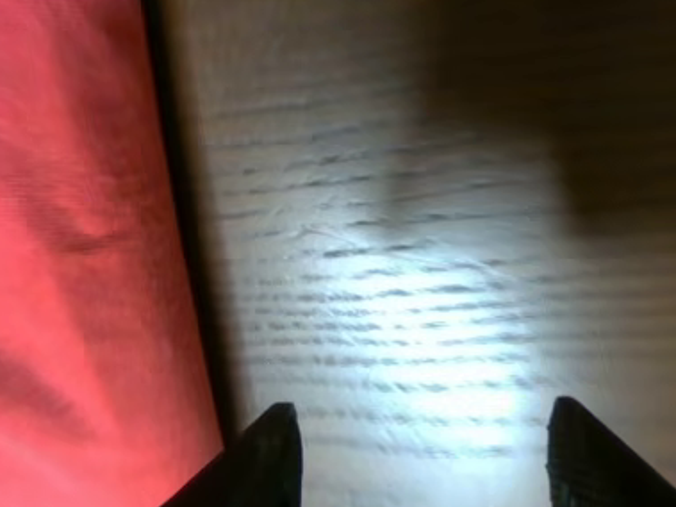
what depth is the surface at (432, 284) at
Use a full sentence.
Answer: The distance between the lens and the surface at (432, 284) is 5.0 inches.
how far away is the surface at (31, 465) from the camera in this shot
Use a full sentence.
Answer: The surface at (31, 465) lies at roughly 7.1 inches from the camera.
distance camera the surface at (346, 352)
Use a full sentence.
Answer: The distance from the camera to the surface at (346, 352) is 5.5 inches.
Say whether the surface at (596, 336) is located less than 12 inches from the camera that shot this. True or false?
Answer: True.
please estimate depth for the surface at (418, 434)
Use a full sentence.
Answer: Along the camera's viewing axis, the surface at (418, 434) is 5.7 inches out.
